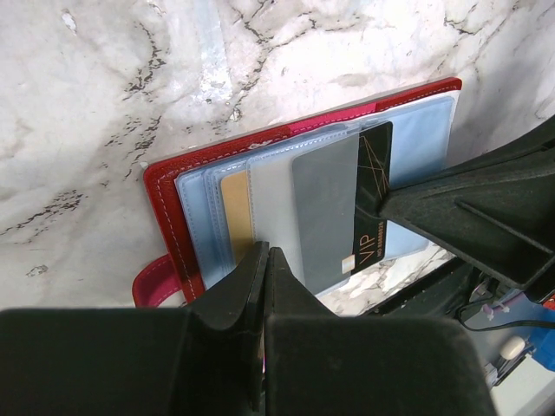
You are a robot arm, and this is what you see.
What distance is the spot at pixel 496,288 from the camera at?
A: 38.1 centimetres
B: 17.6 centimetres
A
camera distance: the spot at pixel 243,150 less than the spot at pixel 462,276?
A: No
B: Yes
B
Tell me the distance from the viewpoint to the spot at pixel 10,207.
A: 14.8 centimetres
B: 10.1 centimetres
B
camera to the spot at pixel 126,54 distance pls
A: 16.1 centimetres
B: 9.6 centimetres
B
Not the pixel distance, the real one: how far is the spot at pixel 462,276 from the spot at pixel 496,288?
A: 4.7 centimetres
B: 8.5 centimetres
B
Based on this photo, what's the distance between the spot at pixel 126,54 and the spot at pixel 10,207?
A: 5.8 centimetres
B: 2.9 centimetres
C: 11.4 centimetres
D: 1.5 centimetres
A
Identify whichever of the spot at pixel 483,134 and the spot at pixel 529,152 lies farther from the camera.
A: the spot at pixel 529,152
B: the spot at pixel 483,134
B
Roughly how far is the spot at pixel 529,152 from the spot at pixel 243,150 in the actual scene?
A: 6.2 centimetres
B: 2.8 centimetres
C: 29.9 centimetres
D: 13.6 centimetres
D
